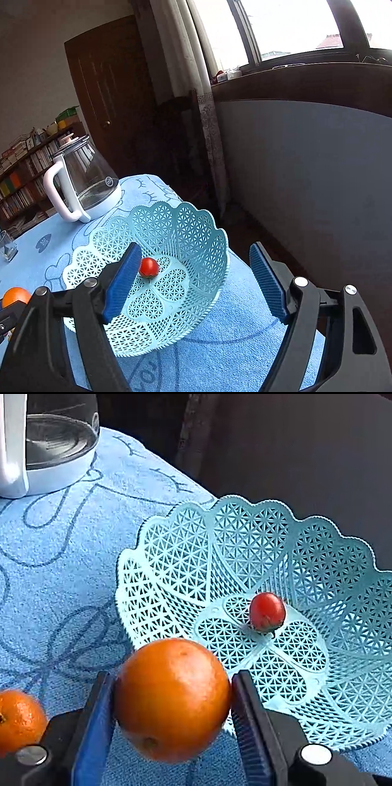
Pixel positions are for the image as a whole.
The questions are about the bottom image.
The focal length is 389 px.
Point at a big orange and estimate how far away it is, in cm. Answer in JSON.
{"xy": [173, 701], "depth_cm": 10.4}
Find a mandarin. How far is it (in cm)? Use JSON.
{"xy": [11, 721], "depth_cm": 17.0}
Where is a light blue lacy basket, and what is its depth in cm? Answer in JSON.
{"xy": [361, 608], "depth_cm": 27.8}
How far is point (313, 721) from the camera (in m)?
0.215
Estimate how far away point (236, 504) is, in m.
0.305
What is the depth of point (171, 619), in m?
0.264
